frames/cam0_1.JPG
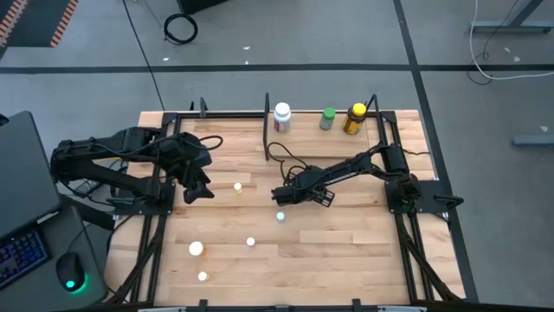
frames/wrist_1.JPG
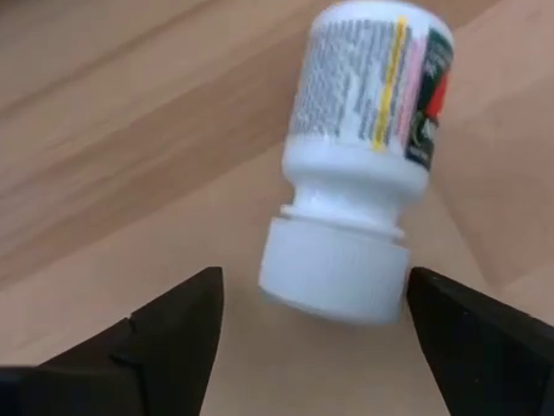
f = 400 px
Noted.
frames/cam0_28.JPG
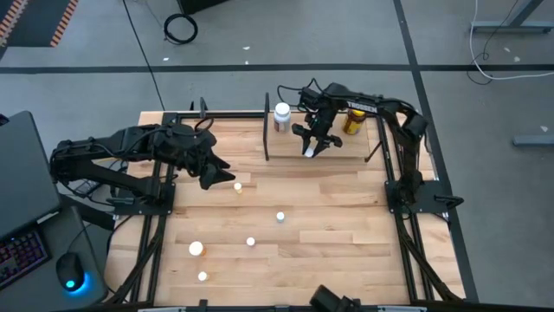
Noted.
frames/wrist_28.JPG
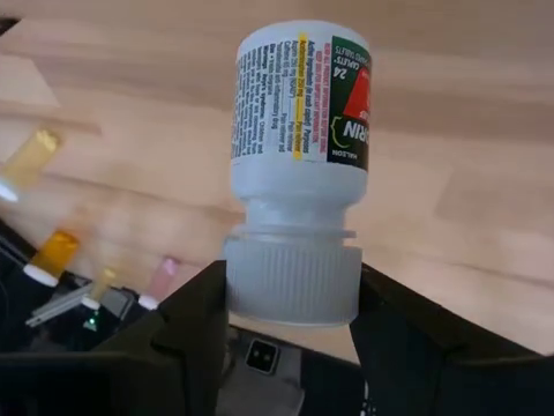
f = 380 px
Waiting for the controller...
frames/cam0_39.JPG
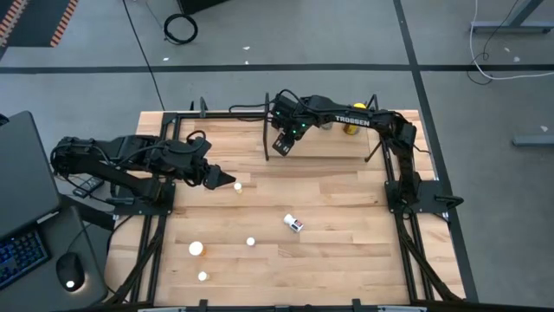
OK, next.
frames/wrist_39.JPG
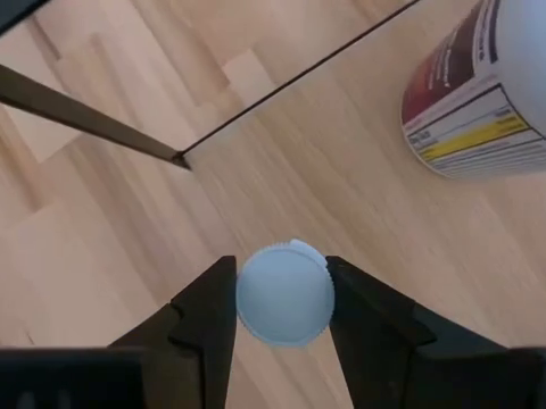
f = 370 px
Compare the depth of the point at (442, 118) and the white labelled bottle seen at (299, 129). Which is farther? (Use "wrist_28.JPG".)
In terms of distance to the camera, between the point at (442, 118) and the white labelled bottle seen at (299, 129) the larger belongs to the point at (442, 118).

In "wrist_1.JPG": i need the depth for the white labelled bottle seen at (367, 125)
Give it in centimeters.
The picture puts the white labelled bottle seen at (367, 125) at a depth of 8.0 cm.

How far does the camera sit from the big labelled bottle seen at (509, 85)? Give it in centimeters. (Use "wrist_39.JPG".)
Relative to the camera, the big labelled bottle seen at (509, 85) sits at a depth of 9.7 cm.

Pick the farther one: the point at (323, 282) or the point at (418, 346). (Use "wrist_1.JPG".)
When the point at (323, 282) and the point at (418, 346) are compared by camera distance, the farther is the point at (418, 346).

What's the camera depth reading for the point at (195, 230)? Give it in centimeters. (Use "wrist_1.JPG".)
The z-distance from the camera to the point at (195, 230) is 12.0 cm.

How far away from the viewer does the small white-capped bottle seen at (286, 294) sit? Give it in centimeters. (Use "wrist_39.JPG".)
The camera is separated from the small white-capped bottle seen at (286, 294) by 9.8 cm.

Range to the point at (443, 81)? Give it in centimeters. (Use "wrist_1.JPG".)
The point at (443, 81) is at a depth of 8.6 cm.

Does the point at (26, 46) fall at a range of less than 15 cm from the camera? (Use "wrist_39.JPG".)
no

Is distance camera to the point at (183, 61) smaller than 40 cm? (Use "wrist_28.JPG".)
yes

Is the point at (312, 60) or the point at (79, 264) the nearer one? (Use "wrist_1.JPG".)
Checking the point at (312, 60) against the point at (79, 264), the one with less depth is the point at (312, 60).

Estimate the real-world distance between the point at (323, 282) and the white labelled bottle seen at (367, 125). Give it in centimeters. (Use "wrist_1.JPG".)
The point at (323, 282) and the white labelled bottle seen at (367, 125) sit about 3.3 cm from each other.

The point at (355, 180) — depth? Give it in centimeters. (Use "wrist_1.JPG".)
The range from the camera to the point at (355, 180) is 8.2 cm.

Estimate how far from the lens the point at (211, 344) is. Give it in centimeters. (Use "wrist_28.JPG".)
The point at (211, 344) appears at a camera distance of 7.9 cm.

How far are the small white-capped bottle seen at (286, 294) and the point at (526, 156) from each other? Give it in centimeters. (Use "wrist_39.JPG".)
The Euclidean distance from the small white-capped bottle seen at (286, 294) to the point at (526, 156) measures 8.4 cm.

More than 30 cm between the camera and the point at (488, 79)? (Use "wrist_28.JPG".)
no

